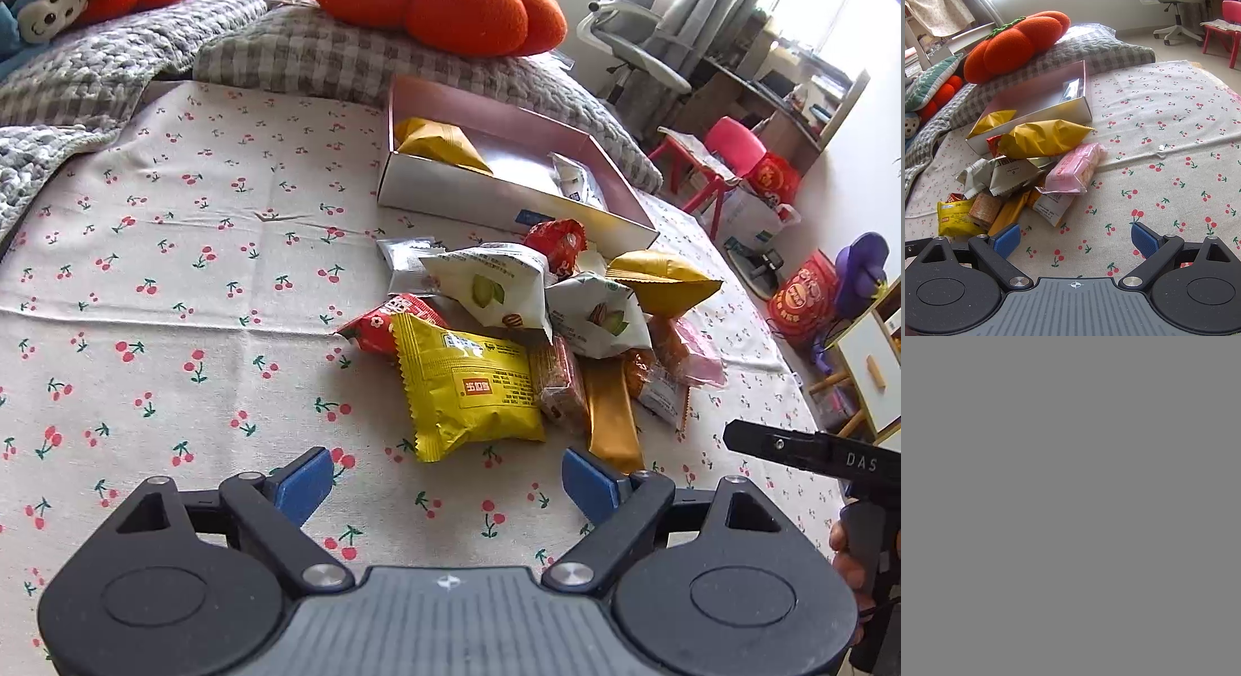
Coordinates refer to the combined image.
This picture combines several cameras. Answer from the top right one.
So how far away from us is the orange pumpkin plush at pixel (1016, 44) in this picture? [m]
0.402m
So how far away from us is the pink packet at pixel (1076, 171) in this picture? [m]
0.191m
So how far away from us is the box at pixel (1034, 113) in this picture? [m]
0.299m
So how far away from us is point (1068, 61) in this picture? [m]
0.437m
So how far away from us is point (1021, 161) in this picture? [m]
0.237m
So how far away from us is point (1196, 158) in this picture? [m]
0.196m
